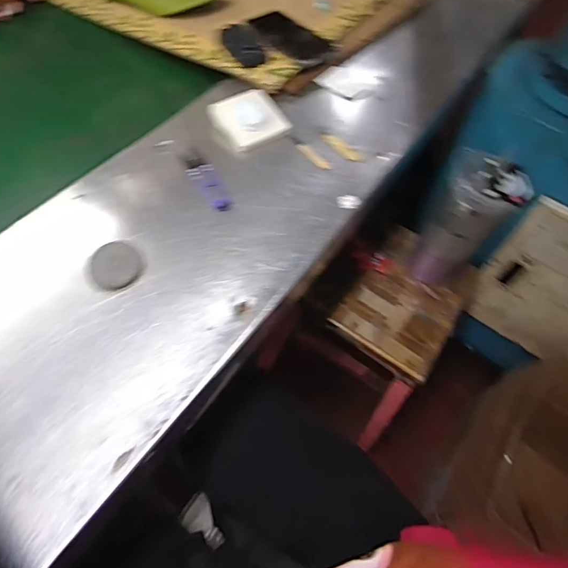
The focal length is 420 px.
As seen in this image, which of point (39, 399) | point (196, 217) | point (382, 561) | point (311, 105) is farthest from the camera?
point (311, 105)

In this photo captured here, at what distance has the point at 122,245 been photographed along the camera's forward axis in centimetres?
44.6

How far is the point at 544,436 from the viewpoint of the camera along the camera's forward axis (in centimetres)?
110.7

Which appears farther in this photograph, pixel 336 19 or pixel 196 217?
pixel 336 19

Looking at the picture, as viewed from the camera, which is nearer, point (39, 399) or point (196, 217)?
point (39, 399)

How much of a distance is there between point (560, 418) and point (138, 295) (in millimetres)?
1029

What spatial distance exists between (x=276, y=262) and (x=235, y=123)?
0.722 ft

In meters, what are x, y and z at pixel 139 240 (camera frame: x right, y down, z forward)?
(-0.166, -0.050, 0.470)

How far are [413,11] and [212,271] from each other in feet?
2.126

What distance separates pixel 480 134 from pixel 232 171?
18.62 inches

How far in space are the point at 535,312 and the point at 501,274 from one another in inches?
4.01

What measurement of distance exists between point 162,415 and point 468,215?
0.494 metres

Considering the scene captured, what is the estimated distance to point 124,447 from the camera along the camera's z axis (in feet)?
1.199

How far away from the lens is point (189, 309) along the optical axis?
43.2 centimetres

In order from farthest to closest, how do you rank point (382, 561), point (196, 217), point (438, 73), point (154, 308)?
point (438, 73), point (196, 217), point (154, 308), point (382, 561)

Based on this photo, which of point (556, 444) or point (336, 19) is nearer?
point (336, 19)

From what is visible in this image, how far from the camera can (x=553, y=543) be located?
1170mm

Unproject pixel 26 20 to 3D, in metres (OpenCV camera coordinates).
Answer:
(-0.475, -0.485, 0.709)

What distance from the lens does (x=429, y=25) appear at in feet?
2.474

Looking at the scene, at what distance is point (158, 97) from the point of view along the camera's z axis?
0.628 metres

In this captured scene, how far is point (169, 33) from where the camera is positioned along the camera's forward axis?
26.19 inches

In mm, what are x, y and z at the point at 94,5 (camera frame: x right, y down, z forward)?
(-354, -521, 724)

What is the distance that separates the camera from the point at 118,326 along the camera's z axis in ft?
1.383
